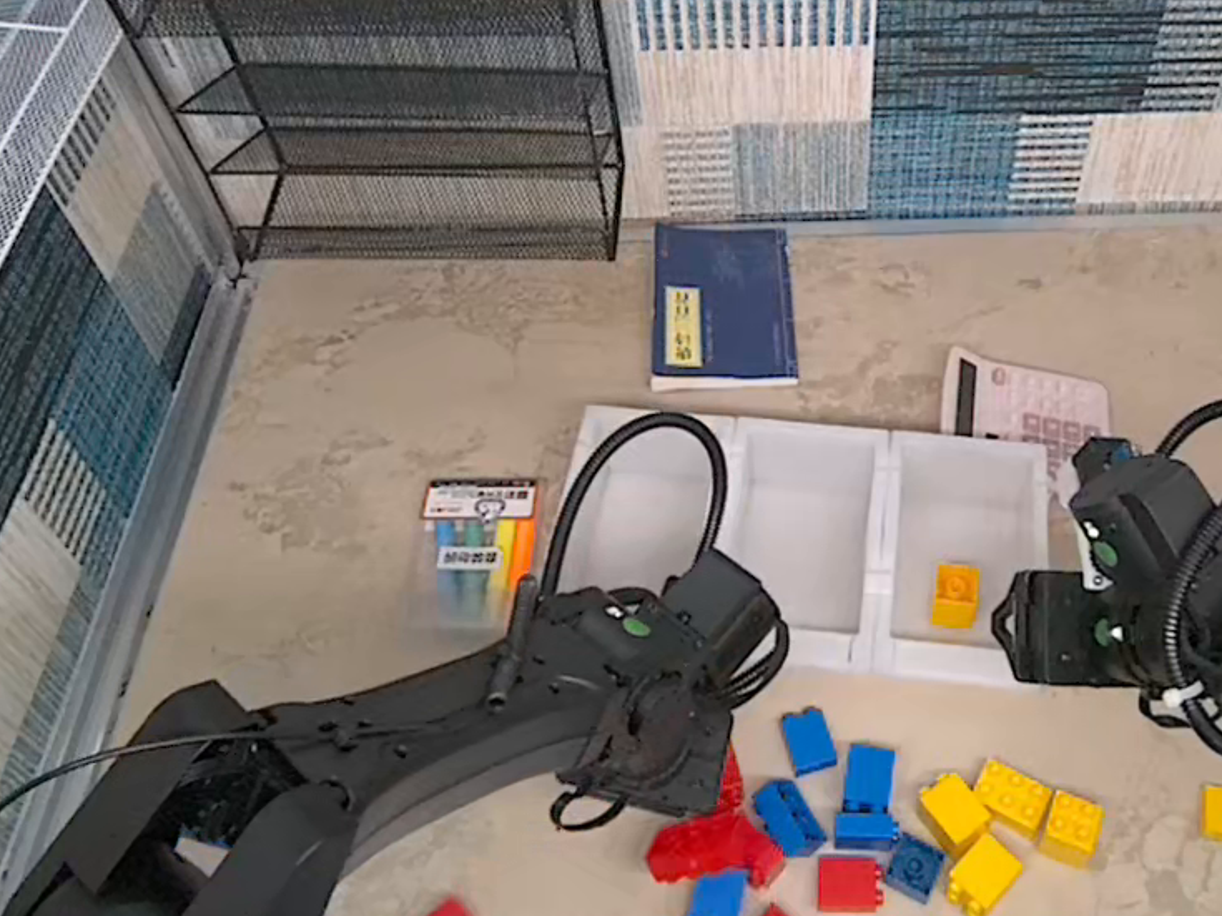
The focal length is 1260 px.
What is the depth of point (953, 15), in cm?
109.1
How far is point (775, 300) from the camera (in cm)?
115.8
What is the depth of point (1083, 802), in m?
0.841
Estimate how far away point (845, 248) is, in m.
1.213
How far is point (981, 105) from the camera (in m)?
1.166
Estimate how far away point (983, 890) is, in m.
0.819
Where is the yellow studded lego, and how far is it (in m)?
(1010, 793), 0.867 m
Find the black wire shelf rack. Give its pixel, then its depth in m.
(359, 70), 1.113 m
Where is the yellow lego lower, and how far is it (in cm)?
(985, 876), 82.9 cm
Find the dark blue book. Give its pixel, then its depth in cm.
(724, 291), 116.7 cm
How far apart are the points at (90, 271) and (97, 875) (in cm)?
71.2
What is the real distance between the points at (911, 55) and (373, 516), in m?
0.608
